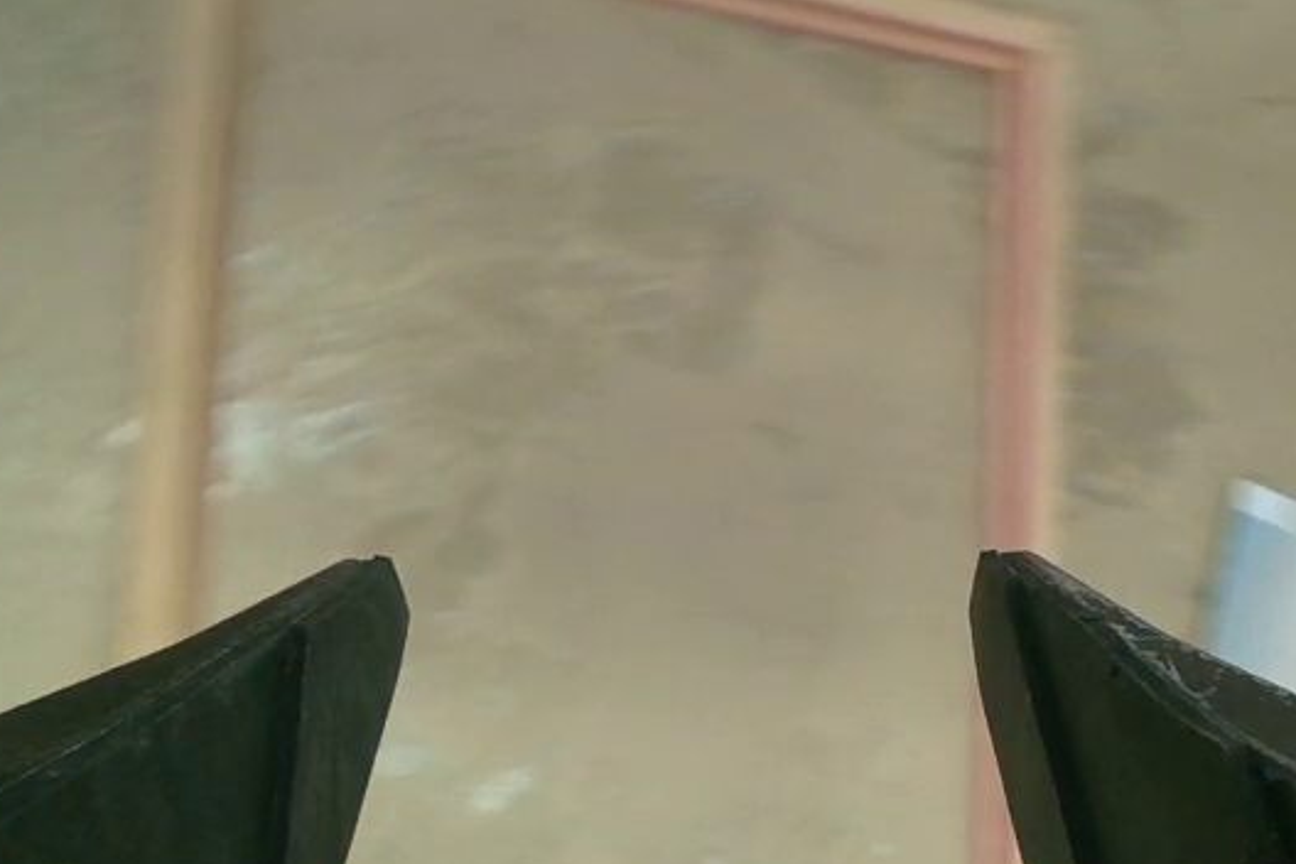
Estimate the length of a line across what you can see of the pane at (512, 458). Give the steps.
True size ~ 28.4 cm
Endpoints: (223, 450), (973, 473)
Apparent size = sqrt((973 - 223)**2 + (473 - 450)**2) = 750 px
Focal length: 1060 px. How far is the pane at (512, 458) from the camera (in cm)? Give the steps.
Depth = focal length * true size / apparent size = 1060 * 28.4 / 750 = 40.1 cm
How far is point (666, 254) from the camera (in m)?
0.40
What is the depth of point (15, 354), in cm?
31.8
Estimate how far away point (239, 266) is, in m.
0.34
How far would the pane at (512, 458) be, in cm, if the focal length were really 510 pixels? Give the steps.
Depth = focal length * true size / apparent size = 510 * 28.4 / 750 = 19.3 cm
